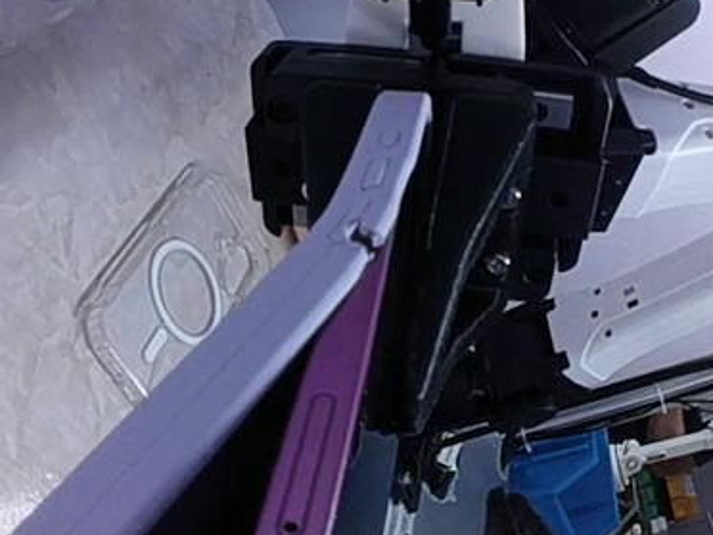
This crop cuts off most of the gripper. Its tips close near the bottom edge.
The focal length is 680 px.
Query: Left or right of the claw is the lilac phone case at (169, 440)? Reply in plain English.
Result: From what I can see, left.
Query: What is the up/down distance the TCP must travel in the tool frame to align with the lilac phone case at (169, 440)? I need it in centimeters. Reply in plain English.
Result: Nudge it 3.4 cm up.
